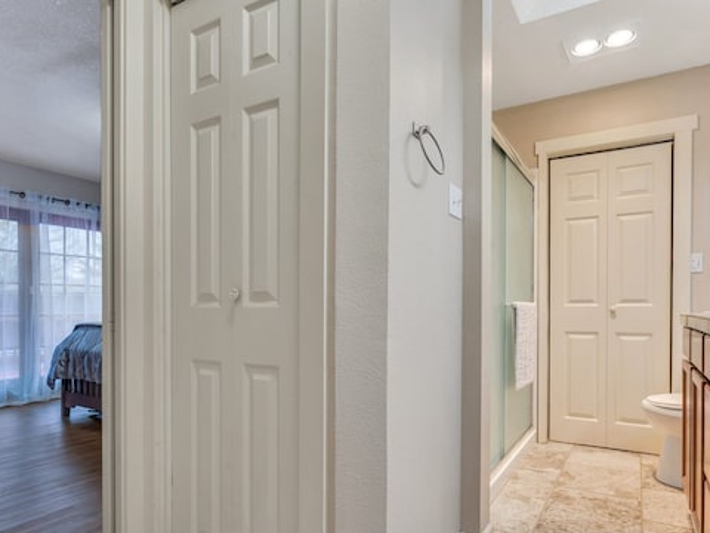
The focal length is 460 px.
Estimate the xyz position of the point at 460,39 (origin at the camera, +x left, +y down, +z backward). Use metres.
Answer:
(-0.38, -0.82, -1.63)

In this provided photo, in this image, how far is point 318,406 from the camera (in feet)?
4.11

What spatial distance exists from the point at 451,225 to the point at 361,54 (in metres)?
0.62

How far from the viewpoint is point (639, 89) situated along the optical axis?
2.73 metres

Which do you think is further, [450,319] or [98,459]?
[98,459]

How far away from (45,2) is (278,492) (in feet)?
8.25

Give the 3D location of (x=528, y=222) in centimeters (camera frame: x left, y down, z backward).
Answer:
(-112, -28, -289)

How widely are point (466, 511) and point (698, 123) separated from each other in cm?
252

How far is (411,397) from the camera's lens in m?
1.24

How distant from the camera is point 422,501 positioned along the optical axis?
1.30 meters

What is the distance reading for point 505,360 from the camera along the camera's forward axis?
2.32 meters

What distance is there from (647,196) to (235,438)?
271cm

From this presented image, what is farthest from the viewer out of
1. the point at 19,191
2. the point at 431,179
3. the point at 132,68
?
the point at 19,191

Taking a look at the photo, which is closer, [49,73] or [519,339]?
[519,339]

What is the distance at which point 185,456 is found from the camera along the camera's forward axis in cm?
158

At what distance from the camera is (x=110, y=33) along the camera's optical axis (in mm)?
1635

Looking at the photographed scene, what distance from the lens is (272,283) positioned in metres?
1.38

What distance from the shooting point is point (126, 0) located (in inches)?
63.2

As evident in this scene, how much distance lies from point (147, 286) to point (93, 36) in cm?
187

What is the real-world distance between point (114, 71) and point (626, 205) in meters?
2.81

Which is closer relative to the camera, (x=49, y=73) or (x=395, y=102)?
(x=395, y=102)

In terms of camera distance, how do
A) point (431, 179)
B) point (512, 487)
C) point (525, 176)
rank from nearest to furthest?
1. point (431, 179)
2. point (512, 487)
3. point (525, 176)

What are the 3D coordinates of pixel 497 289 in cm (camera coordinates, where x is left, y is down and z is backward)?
(-70, 11, -220)
